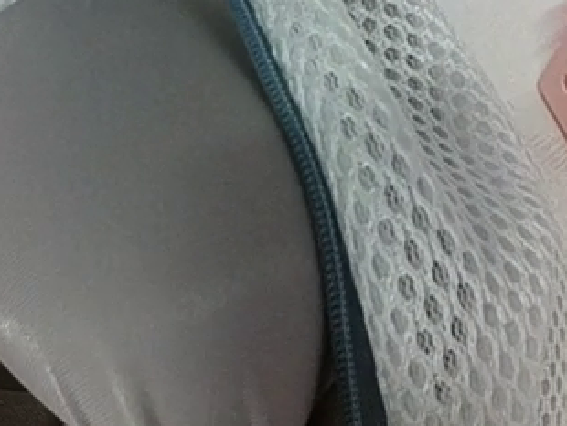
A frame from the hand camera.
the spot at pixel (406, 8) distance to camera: 5.3 inches
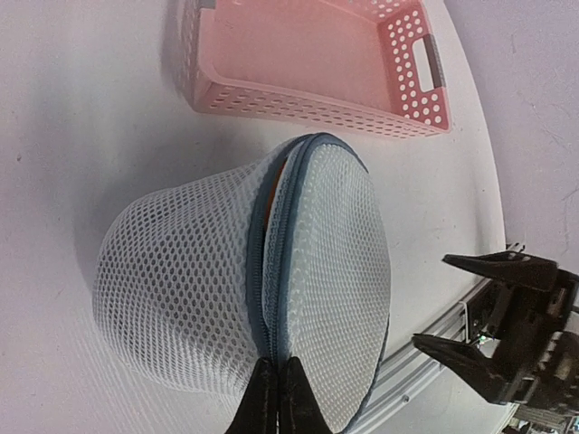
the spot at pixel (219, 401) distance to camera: 10.3 inches
